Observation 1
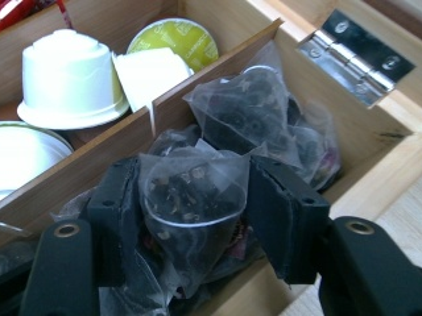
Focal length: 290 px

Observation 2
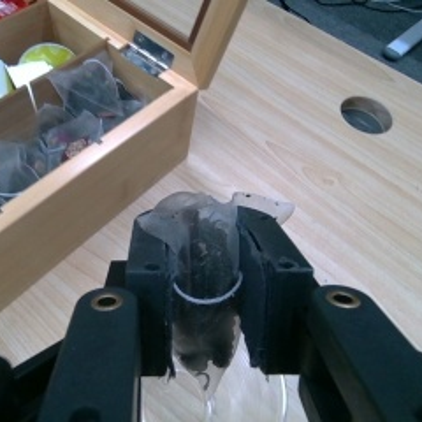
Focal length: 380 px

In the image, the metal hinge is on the left.
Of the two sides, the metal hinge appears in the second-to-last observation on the right.
